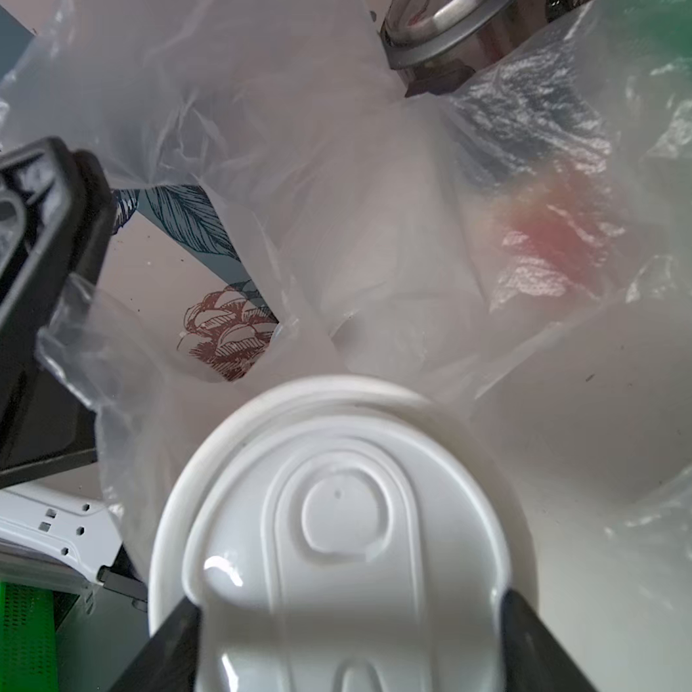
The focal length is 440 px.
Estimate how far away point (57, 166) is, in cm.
8.6
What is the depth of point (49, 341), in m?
0.097
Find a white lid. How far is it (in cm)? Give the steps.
Position in the image: (348, 568)
Edge pixels: (183, 584), (510, 580)
Span in pixels = √((510 − 183)² + (584 − 580)²) = 327 px
True span ≈ 6.6 cm
Depth = focal length × true span ÷ span in pixels = 440 × 6.6 ÷ 327 = 8.9 cm
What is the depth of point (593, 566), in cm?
29.3
